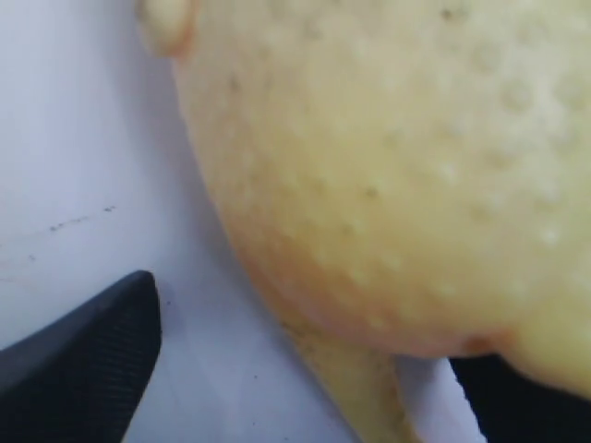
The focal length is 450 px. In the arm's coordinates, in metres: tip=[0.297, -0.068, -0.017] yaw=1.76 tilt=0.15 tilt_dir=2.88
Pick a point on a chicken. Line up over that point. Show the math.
Chicken: at (398, 167)
Spot straight below the gripper: (300, 322)
Gap right in the image ≈ 0.008 m
Gap up in the image ≈ 0.049 m
Image right, in the arm's axes = (cos(yaw), sin(yaw)) = (cos(1.76), sin(1.76)) = (-0.188, 0.982)
Image up, in the arm's axes = (-sin(yaw), cos(yaw)) = (-0.982, -0.188)
Move = gap right × image right + gap up × image up = 0.008 × (-0.188, 0.982) + 0.049 × (-0.982, -0.188) = (-0.050, -0.001) m
New position = tip + move = (0.297, -0.068) + (-0.050, -0.001) = (0.247, -0.069) m
Distance to move = √((-0.050)² + (-0.001)²) = 0.050 m
Lined up to begin with (within 0.02 m)? 0.050 ≥ 0.02, so no
